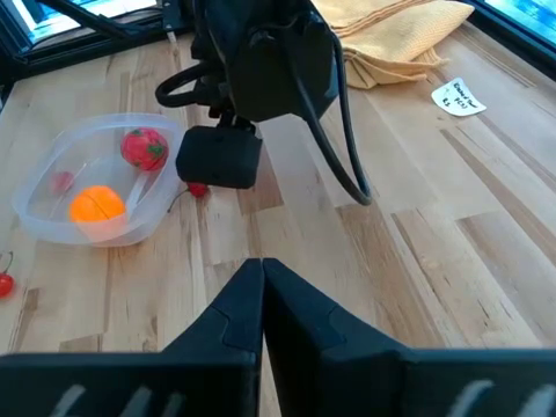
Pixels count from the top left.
[request] If crop_x is updated from the white tag at (x=452, y=97)'s center x to the red fruit at (x=144, y=148)'s center x, does the crop move toward the right or left? Answer in JSON.
[reply] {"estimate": "left"}
[request] If a robot mixed up left and right and fetched what it thought was the right one of the red fruit at (x=144, y=148) and the white tag at (x=452, y=97) in this image, which would it bring, the white tag at (x=452, y=97) or the red fruit at (x=144, y=148)? Answer in JSON.
[reply] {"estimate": "the red fruit"}
